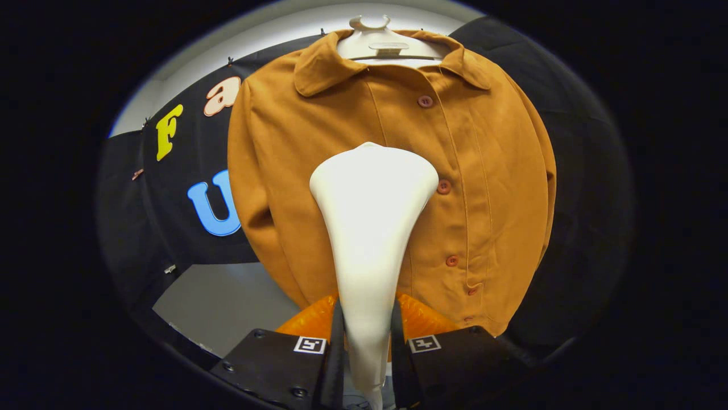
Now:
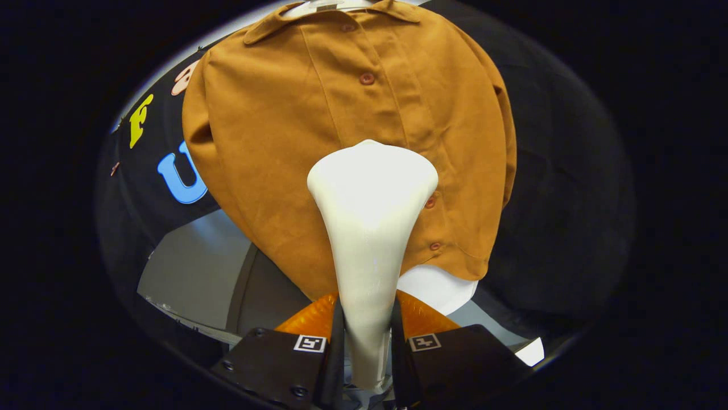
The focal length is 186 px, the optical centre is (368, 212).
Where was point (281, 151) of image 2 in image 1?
hidden
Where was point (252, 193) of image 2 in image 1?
[324, 285]
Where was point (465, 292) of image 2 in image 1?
hidden
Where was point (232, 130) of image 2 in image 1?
[303, 222]
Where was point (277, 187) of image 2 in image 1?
hidden
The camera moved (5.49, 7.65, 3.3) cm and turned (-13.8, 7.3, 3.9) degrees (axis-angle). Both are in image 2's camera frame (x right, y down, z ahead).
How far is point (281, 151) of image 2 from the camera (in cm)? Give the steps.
Match in image 1: hidden, so can't triangulate
Depth ≈ 17.2 cm
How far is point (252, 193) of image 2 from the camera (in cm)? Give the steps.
Match in image 1: (324, 285)
Lens distortion: too large to triangulate
Depth ≈ 17.7 cm
